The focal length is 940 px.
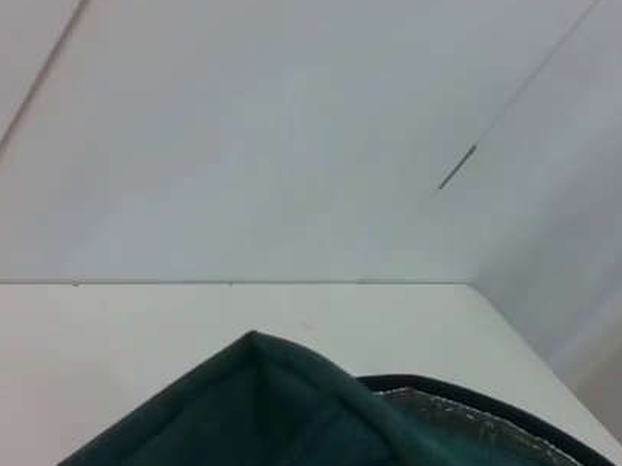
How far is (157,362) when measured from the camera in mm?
520

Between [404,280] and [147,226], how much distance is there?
1.121ft

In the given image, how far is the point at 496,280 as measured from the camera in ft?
3.190

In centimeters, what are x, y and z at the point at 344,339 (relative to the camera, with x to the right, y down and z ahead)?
(2.4, 7.7, 67.7)

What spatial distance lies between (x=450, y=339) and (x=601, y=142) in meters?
0.235

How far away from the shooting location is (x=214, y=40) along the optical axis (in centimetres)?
44.9

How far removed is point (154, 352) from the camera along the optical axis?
0.525 m

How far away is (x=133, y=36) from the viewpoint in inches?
16.41

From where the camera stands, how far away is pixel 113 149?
464 millimetres

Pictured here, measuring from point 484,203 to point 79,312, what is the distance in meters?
0.403

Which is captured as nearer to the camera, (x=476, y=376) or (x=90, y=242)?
(x=90, y=242)

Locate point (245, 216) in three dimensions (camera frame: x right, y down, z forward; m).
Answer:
(-0.040, -0.010, 0.582)

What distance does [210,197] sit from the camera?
54.3 cm

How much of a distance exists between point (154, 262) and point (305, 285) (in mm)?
170

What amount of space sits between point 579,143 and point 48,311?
516 mm

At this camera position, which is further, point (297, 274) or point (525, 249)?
point (525, 249)

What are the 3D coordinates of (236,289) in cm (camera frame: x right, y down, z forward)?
(-5.1, 3.9, 63.5)

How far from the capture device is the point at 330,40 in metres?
0.502

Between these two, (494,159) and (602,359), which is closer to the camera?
(494,159)

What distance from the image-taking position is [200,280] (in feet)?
1.992

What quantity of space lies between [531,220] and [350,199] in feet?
1.037

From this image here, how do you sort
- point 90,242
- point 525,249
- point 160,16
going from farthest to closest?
point 525,249, point 90,242, point 160,16

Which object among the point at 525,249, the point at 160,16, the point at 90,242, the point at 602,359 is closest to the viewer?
the point at 160,16
